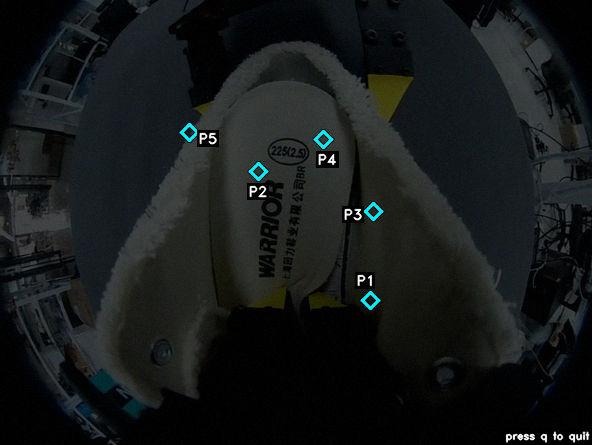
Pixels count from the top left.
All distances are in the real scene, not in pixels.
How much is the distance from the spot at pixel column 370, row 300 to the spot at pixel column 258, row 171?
approximately 73 mm
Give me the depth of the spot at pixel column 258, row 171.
approximately 81 mm
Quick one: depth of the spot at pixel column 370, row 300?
approximately 75 mm
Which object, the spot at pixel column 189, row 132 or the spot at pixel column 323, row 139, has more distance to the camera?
the spot at pixel column 189, row 132
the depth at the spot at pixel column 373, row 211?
approximately 71 mm
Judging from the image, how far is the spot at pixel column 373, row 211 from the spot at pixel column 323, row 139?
approximately 36 mm
